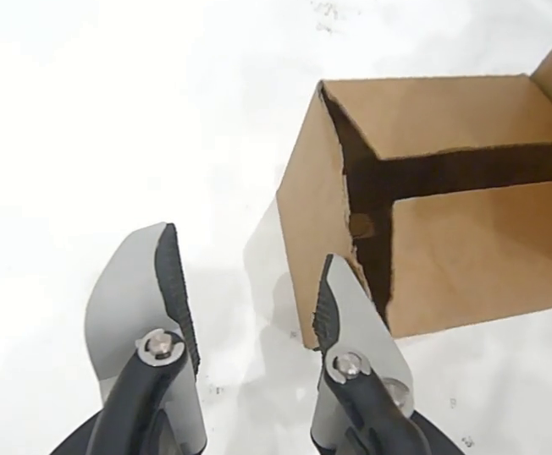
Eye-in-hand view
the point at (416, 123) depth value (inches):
5.4
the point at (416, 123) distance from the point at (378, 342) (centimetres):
7.7
